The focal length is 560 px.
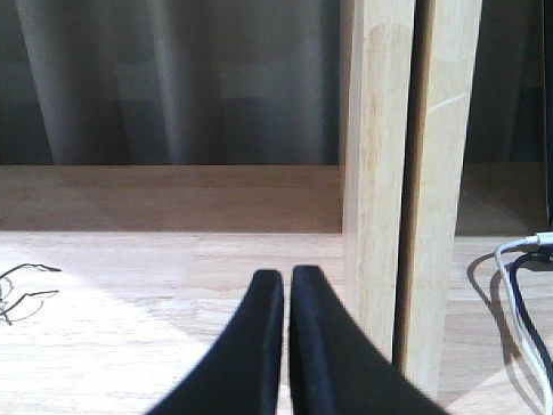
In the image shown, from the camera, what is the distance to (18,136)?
0.668 meters

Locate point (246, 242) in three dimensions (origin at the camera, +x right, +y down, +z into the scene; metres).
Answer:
(-0.023, 0.027, 0.449)

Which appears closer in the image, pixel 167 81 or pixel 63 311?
pixel 63 311

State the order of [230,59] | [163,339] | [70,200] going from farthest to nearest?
[230,59]
[70,200]
[163,339]

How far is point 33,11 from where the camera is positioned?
57.0 centimetres

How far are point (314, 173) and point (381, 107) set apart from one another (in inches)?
13.27

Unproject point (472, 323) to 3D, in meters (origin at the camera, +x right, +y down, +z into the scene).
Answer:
(0.123, 0.072, 0.361)

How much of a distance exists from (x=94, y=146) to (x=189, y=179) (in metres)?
0.159

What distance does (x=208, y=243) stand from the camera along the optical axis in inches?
17.72

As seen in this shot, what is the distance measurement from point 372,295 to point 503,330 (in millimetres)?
139

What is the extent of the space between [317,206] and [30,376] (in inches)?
10.06

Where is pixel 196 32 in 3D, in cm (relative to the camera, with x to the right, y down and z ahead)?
(-8.4, -18.3, 58.1)

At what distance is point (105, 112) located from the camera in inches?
24.99

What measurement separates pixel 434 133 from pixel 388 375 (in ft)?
0.533

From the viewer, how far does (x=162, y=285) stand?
0.406 metres

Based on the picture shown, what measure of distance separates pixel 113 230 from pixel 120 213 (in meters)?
0.029

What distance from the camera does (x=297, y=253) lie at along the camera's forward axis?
1.421ft

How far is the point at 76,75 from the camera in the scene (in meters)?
0.612

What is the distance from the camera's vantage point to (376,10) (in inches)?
7.75

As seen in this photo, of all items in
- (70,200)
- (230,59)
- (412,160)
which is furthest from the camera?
(230,59)

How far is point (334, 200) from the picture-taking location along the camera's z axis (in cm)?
50.3

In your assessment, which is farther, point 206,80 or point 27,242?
point 206,80

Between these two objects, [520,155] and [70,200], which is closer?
[70,200]
